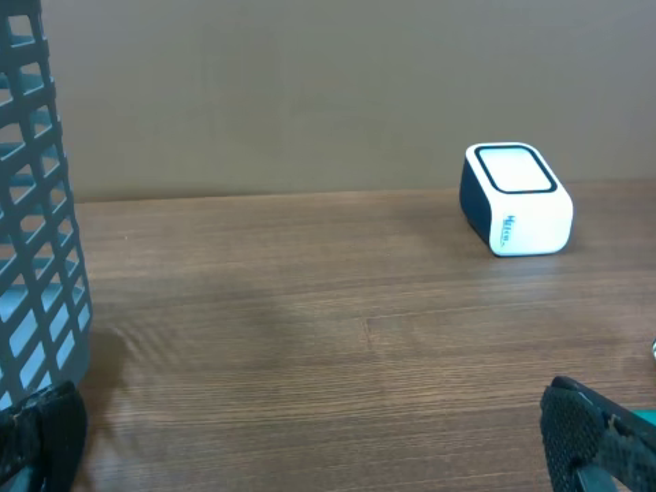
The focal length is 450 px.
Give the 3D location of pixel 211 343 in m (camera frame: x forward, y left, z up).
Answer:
(0.359, 0.095, -0.079)

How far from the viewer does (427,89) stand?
22.72 inches

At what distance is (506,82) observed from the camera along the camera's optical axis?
58.2 centimetres

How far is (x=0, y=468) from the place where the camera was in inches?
2.72

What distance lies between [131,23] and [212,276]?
0.318 meters

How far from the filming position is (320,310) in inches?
15.54

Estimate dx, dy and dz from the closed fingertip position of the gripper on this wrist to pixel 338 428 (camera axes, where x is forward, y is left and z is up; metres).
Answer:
(0.194, -0.010, -0.085)

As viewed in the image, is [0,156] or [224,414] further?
[224,414]

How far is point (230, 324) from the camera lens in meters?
0.379

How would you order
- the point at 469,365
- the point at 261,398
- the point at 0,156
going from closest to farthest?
the point at 0,156, the point at 261,398, the point at 469,365

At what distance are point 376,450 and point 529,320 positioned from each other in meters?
0.191

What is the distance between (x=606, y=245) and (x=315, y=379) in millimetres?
376

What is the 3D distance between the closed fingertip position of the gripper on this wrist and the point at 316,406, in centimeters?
22.3

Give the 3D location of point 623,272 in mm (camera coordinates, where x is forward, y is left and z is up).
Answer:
(448, -296, -27)

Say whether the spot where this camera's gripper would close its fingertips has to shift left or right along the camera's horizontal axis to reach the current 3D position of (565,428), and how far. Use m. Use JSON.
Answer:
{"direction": "right", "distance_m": 0.048}

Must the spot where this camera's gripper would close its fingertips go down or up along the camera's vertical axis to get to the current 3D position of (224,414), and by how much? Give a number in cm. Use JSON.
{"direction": "down", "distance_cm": 8.0}

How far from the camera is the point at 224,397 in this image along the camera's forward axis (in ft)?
1.019

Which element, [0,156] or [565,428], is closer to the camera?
[565,428]

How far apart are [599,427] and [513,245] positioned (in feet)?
1.373

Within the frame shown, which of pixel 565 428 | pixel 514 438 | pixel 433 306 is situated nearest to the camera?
pixel 565 428

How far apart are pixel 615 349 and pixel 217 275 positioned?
0.354 m

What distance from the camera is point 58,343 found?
0.934 feet

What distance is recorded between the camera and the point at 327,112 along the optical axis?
581 millimetres

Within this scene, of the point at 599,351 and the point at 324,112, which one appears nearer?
the point at 599,351

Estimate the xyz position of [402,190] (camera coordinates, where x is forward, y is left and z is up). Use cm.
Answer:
(63.1, -10.5, 7.8)

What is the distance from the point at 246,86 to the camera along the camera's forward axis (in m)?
0.555

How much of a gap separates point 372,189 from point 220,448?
43.8cm
